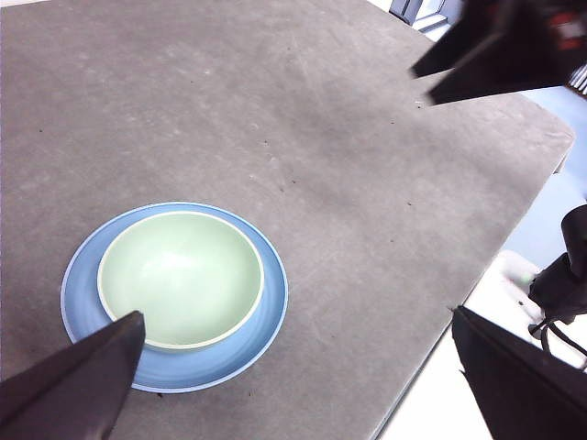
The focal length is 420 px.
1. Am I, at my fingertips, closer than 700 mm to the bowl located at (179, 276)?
Yes
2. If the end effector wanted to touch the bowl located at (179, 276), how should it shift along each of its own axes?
122 mm left, 128 mm down, 267 mm forward
